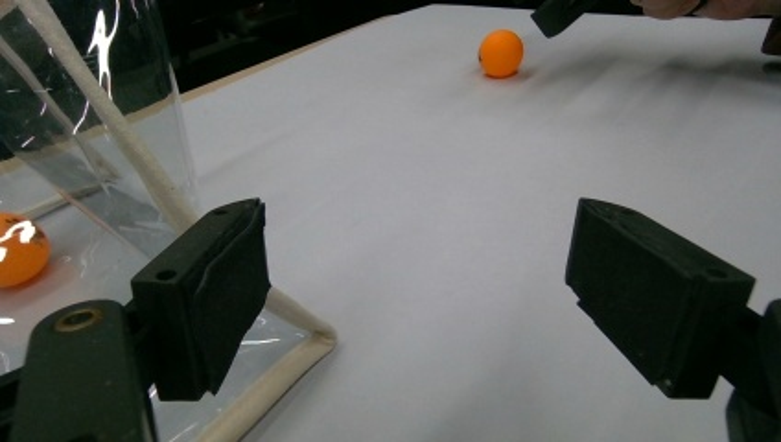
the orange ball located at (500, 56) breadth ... 4 centimetres
